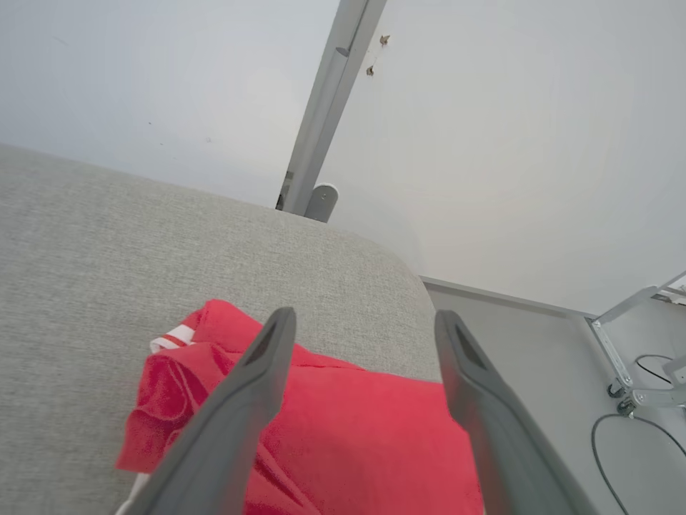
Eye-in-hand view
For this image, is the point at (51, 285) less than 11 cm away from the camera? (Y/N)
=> N
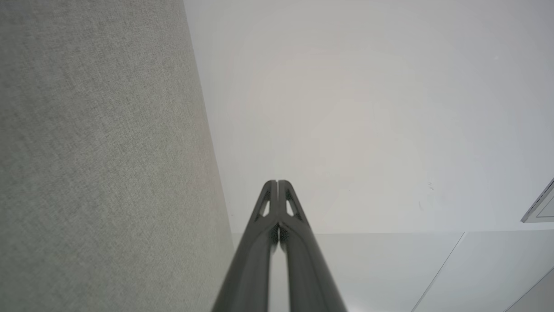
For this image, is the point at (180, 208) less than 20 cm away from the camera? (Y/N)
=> N
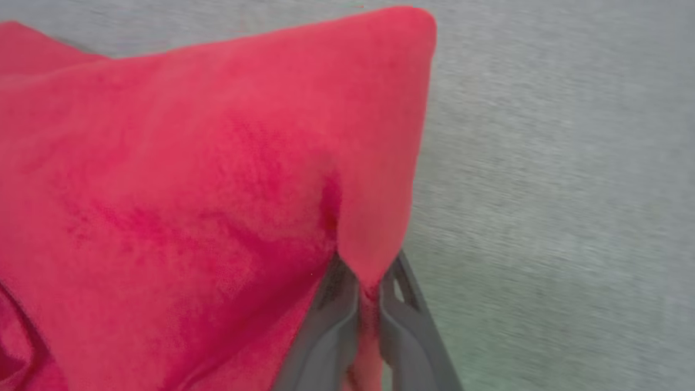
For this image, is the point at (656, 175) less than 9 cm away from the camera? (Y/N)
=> N
